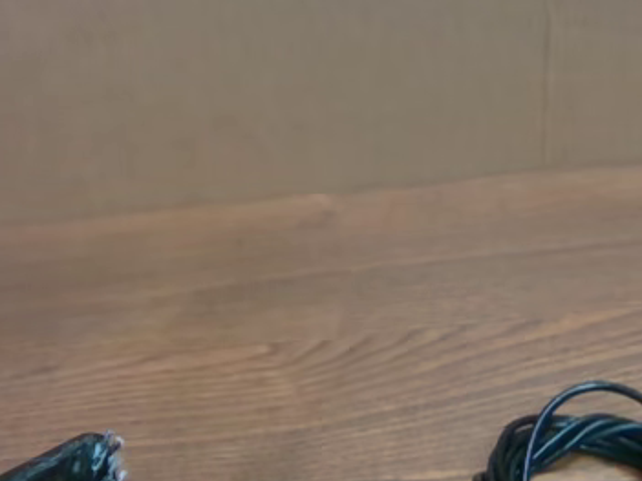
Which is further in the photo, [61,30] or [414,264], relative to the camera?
[61,30]

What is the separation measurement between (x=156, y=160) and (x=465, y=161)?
31.4 cm

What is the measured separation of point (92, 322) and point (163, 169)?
210mm

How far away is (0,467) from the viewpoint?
0.356 metres

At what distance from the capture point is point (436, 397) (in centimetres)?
33.9

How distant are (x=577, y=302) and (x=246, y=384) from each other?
0.229 meters

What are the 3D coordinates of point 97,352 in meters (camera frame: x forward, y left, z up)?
(0.441, 0.154, -0.079)

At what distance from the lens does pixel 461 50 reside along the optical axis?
1.825 ft

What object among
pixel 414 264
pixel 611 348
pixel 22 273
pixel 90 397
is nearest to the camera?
pixel 611 348

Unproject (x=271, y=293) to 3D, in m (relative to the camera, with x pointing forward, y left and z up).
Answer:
(0.471, 0.036, -0.041)

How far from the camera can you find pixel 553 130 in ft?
1.902

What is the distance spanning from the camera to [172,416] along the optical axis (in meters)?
0.368

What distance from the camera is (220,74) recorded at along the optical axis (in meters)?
0.589

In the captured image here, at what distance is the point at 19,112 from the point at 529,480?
579mm

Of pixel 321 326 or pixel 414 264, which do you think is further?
pixel 414 264

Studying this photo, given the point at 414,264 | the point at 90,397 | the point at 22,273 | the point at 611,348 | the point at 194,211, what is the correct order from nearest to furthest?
the point at 611,348
the point at 90,397
the point at 414,264
the point at 22,273
the point at 194,211

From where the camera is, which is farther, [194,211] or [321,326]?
[194,211]

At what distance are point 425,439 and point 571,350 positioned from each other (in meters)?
0.114

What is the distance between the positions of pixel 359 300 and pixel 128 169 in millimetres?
319

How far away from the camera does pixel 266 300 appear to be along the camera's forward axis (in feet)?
1.523

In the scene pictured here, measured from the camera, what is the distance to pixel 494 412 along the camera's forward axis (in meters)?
0.320

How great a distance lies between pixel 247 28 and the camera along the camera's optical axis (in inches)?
22.38

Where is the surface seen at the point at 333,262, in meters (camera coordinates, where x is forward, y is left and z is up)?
(0.499, -0.012, -0.019)
